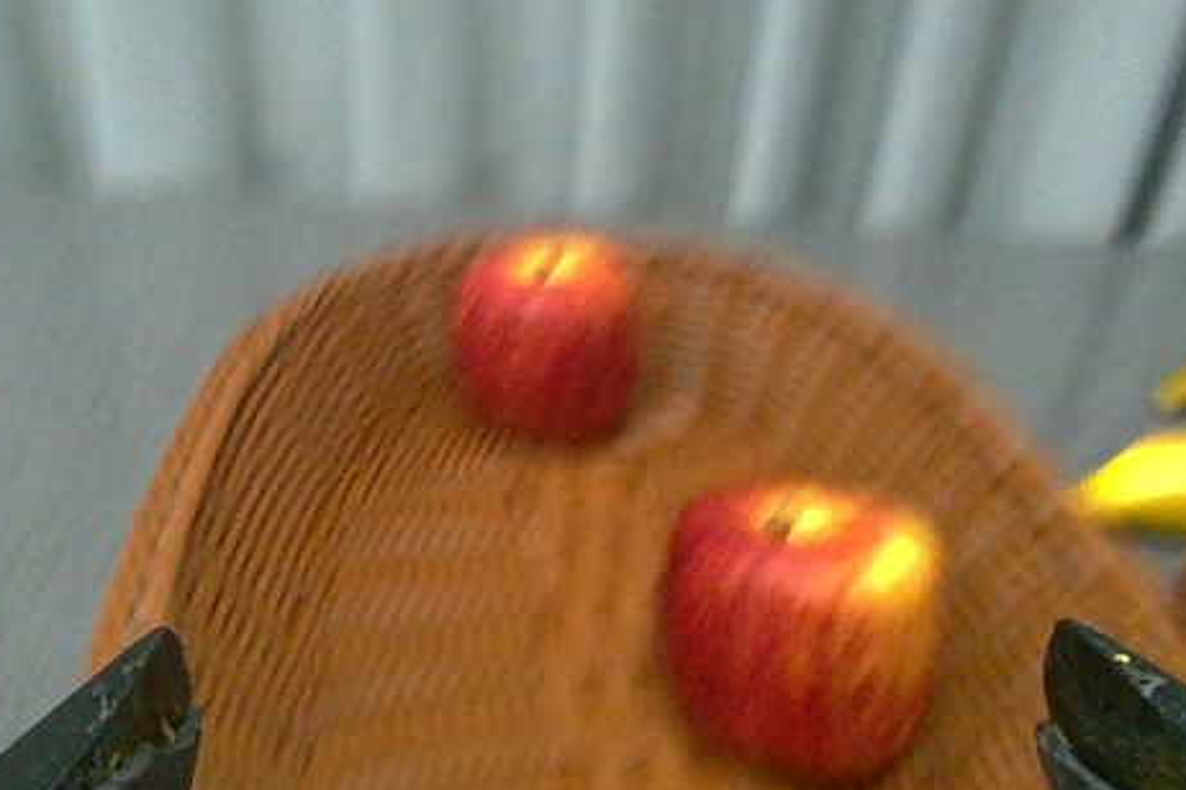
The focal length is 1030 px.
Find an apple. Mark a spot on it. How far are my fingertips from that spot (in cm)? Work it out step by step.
Where the fingertips would meet: at (606, 608), depth: about 10.2 cm
Apple: at (802, 606), depth: about 22.5 cm
Forward = object depth - fingertip depth = 22.5 - 10.2 = 12.3 cm
Right of the fingertips: about 5.6 cm
Down from the fingertips: about 2.2 cm
Total distance = sqrt(forward^2 + right^2 + down^2) = sqrt(12.3^2 + 5.6^2 + 2.2^2) = 13.7 cm
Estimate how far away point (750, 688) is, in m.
0.232
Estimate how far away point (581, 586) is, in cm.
31.6
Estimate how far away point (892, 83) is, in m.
0.616
